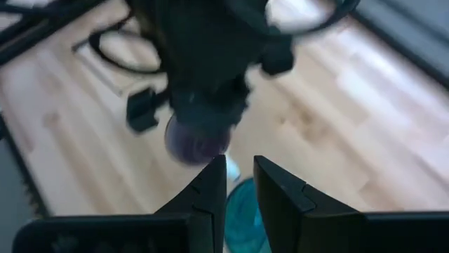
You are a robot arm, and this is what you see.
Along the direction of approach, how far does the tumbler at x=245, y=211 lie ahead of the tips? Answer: 7.6 in
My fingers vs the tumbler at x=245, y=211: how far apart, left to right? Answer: 0.9 in to the right
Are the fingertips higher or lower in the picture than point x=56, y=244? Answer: higher
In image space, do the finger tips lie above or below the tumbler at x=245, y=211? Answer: above
